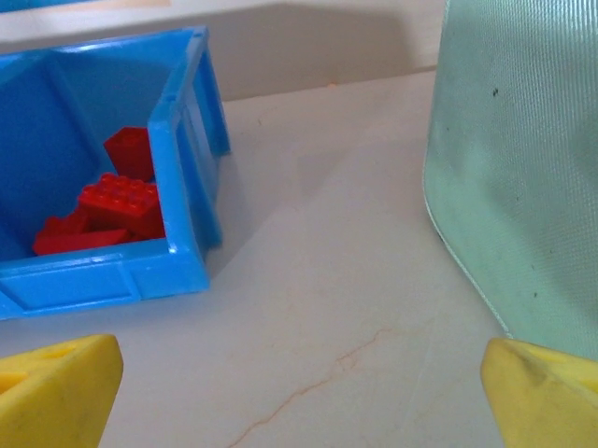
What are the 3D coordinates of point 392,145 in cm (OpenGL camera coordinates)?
(9.2, 7.6, -35.2)

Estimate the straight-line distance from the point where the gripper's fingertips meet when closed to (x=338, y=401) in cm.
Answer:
10.2

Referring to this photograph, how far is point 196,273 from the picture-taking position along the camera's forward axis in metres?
0.202

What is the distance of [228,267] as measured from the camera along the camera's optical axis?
0.255 m

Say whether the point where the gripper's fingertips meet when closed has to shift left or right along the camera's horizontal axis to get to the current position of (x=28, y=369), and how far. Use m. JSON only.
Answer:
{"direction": "left", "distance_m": 0.055}

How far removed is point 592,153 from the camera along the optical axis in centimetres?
12.1

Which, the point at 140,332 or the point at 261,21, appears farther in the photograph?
the point at 261,21

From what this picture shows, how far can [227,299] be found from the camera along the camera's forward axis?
0.768 ft

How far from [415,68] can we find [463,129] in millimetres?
383

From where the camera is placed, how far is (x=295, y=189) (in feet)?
1.034

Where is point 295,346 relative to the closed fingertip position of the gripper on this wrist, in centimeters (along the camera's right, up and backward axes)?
(-0.2, -3.5, -11.0)

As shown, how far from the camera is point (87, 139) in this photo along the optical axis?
36.0cm

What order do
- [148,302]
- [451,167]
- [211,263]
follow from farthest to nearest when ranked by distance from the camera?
[211,263] → [148,302] → [451,167]

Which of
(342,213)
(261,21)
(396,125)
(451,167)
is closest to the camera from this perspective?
(451,167)

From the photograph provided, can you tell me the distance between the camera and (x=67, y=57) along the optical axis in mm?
324

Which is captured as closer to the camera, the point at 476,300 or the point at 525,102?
the point at 525,102

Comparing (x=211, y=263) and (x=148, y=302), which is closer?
(x=148, y=302)

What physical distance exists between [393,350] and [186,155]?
16.1 centimetres

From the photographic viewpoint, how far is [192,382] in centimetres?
19.5

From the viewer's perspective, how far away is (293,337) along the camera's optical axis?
20.8cm

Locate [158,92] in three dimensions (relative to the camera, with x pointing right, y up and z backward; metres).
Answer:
(-0.132, 0.125, -0.346)

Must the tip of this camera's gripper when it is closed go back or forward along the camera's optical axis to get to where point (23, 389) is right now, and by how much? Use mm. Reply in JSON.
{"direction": "back", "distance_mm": 29}

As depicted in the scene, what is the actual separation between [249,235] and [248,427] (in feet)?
0.449

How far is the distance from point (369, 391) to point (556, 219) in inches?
4.48

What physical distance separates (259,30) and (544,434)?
50.5 centimetres

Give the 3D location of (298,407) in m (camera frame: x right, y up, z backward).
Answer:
(0.001, -0.090, -0.179)

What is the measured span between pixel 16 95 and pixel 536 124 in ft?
1.122
